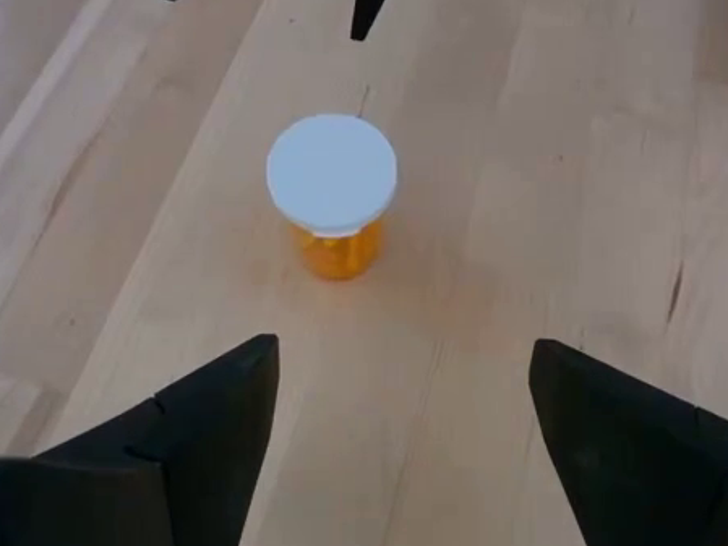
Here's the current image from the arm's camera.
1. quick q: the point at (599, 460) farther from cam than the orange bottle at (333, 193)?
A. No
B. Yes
A. No
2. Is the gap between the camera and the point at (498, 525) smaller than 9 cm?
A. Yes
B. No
B. No
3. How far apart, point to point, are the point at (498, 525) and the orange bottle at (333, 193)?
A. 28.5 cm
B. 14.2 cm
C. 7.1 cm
B. 14.2 cm
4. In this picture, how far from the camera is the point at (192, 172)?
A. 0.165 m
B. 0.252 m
B. 0.252 m
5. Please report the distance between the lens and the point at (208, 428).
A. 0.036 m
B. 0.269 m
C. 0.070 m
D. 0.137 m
C. 0.070 m
